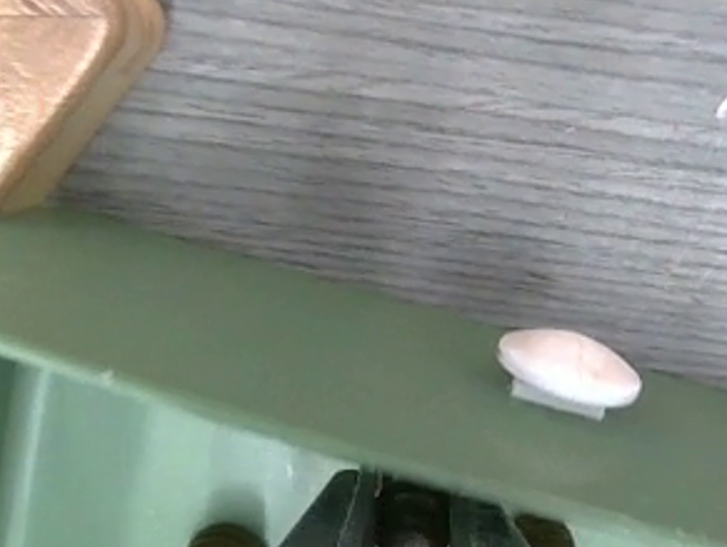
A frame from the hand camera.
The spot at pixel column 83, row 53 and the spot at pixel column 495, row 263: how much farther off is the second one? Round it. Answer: 3cm
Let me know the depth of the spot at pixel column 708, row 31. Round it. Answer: 16cm
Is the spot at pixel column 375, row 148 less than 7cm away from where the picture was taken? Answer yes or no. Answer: no
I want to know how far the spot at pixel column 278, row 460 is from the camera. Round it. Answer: 18cm
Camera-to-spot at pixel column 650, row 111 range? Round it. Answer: 17cm
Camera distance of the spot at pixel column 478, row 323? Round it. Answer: 17cm
